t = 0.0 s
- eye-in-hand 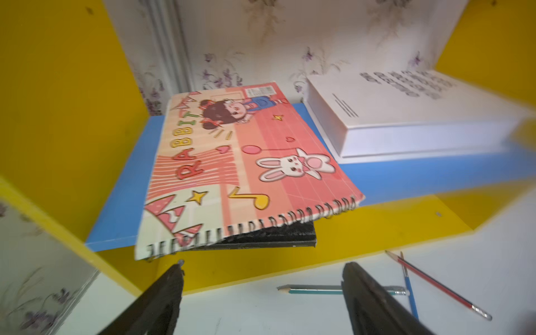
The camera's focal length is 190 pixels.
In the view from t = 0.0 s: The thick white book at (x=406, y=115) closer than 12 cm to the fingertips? nope
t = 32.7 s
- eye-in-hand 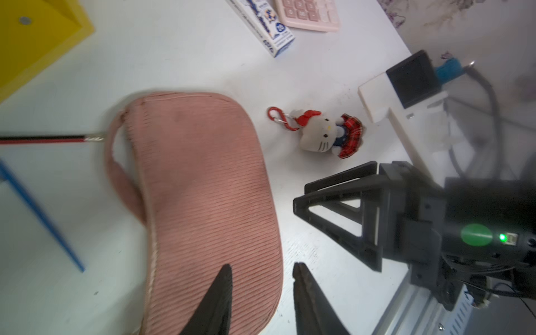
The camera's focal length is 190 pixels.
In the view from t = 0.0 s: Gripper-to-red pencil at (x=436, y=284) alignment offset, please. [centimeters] right: 23.0 cm, then down: 15.9 cm
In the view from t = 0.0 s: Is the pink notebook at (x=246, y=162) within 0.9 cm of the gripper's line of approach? nope
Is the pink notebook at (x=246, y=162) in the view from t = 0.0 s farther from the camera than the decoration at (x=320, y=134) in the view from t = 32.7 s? nope
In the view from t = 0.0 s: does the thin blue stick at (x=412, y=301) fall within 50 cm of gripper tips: yep
